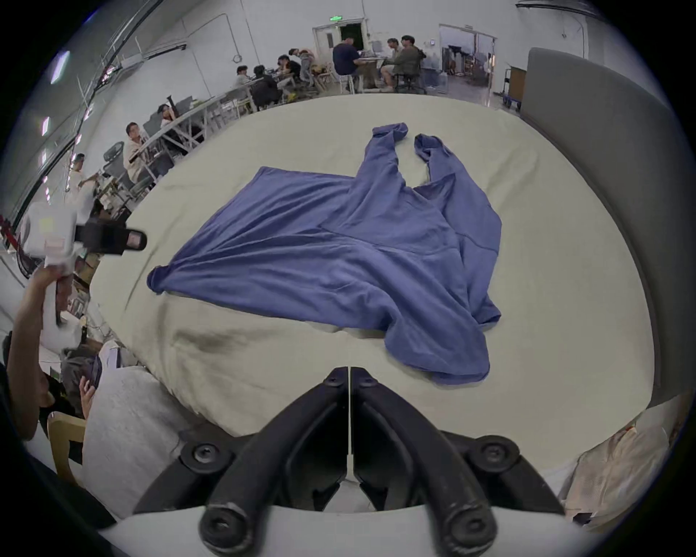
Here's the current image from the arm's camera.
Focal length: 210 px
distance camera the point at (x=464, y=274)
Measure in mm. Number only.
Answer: 231
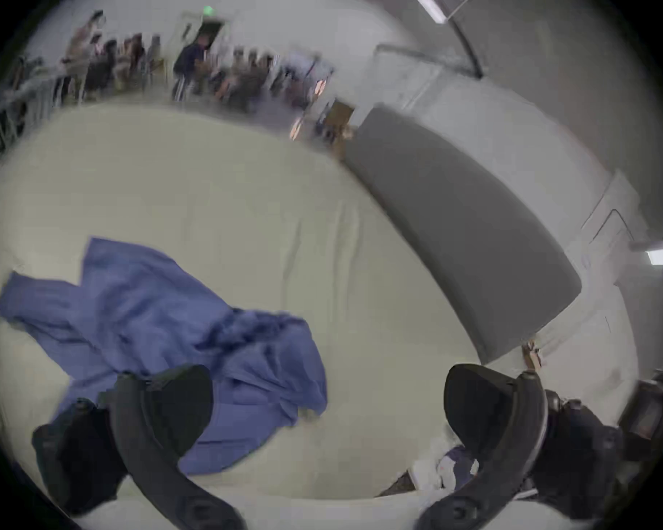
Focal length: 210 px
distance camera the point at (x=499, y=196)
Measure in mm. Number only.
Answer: 623
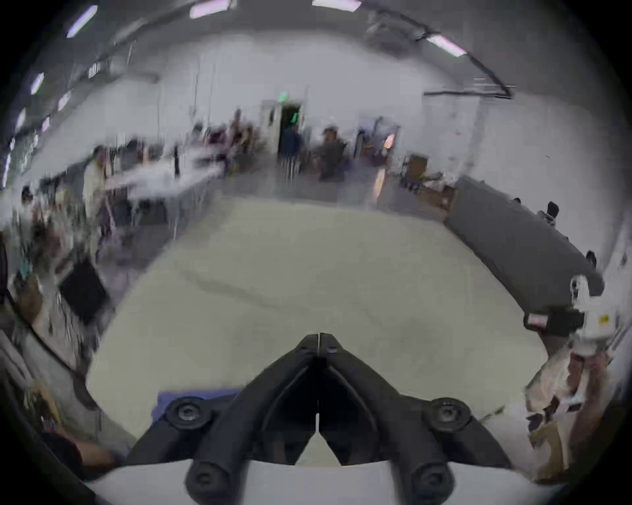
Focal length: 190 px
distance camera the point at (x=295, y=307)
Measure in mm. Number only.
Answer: 620
